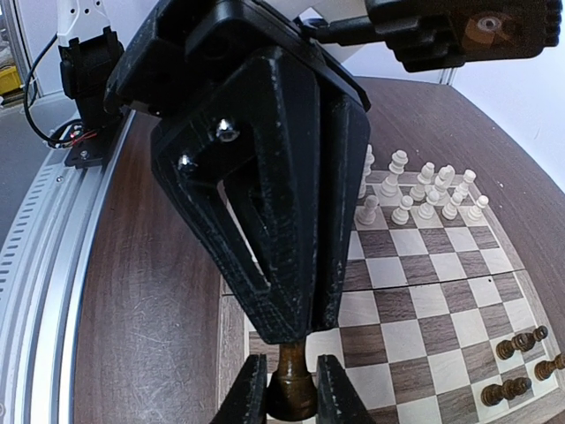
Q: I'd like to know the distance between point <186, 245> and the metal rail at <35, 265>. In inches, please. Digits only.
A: 6.6
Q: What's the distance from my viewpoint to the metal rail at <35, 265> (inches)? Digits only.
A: 8.8
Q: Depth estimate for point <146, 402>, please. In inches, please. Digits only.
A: 6.5
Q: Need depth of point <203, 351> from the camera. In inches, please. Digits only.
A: 7.8
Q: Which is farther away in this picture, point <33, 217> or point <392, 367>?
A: point <33, 217>
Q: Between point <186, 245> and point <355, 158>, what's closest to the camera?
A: point <355, 158>
